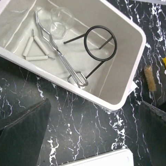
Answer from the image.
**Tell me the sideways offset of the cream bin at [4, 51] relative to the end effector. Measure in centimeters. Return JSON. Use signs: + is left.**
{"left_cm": 14.5}

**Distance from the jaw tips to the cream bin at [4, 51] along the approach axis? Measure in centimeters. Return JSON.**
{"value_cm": 11.0}

